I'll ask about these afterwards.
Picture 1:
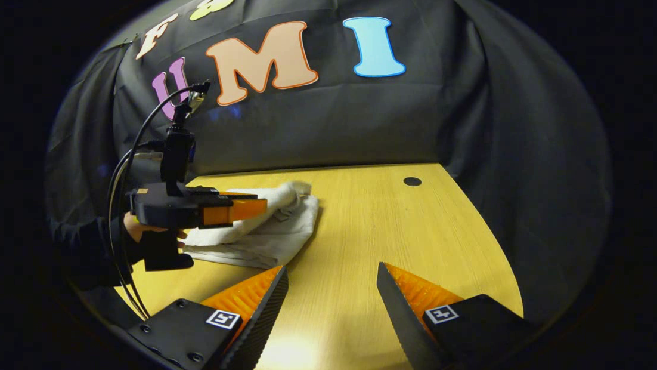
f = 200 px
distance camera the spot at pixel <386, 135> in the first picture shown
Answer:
59.9 cm.
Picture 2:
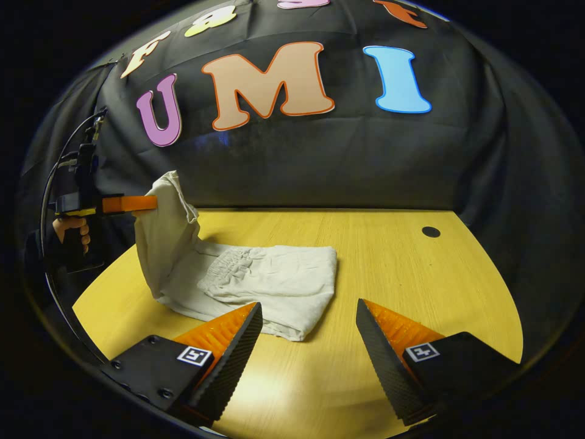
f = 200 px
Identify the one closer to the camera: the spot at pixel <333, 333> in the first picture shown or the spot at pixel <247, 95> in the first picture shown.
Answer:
The spot at pixel <333, 333> in the first picture shown.
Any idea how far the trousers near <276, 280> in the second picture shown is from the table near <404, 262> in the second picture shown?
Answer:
27.9 cm.
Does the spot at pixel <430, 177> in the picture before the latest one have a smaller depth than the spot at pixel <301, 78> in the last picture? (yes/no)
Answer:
No.
